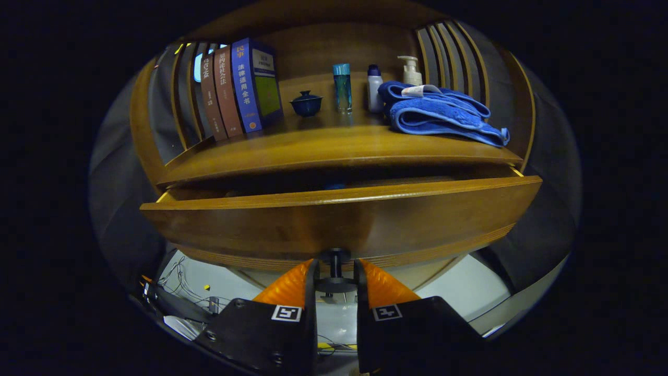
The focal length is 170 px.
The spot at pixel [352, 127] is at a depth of 21.2 cm.
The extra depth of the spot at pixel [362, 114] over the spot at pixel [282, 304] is 22.8 cm.
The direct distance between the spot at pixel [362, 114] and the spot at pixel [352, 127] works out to 12.1 cm.
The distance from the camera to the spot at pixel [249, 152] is 17.2 cm.
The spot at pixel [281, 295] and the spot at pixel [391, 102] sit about 25.5 cm from each other.
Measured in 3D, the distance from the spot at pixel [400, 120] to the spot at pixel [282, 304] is 22.0 cm.
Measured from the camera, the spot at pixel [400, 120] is 16.9 cm away.
